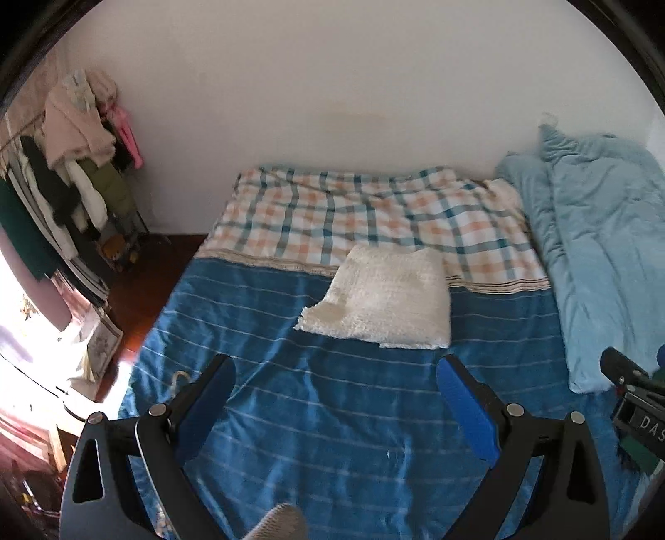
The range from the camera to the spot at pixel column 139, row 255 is 1.532 metres.
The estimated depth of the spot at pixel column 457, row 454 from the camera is 0.378 metres.
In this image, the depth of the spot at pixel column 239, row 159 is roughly 1.061 metres.
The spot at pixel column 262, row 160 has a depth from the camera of 1.055 metres.
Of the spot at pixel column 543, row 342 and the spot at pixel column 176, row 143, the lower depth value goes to the spot at pixel column 543, row 342.
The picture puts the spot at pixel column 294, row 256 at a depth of 0.747 metres.
